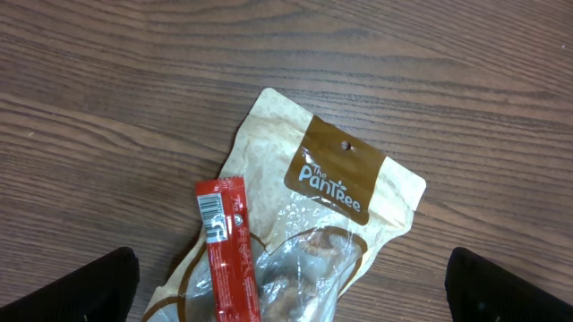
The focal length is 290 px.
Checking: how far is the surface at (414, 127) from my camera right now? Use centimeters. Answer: About 24.4 centimeters from the camera.
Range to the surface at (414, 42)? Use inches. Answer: Estimated at 9.5 inches.
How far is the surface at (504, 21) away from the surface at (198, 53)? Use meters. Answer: Around 0.263 meters.
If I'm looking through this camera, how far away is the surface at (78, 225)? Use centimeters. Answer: It's about 20.9 centimeters away.
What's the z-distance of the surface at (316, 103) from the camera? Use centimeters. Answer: That's 23.1 centimeters.
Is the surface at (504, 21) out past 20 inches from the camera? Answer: nope
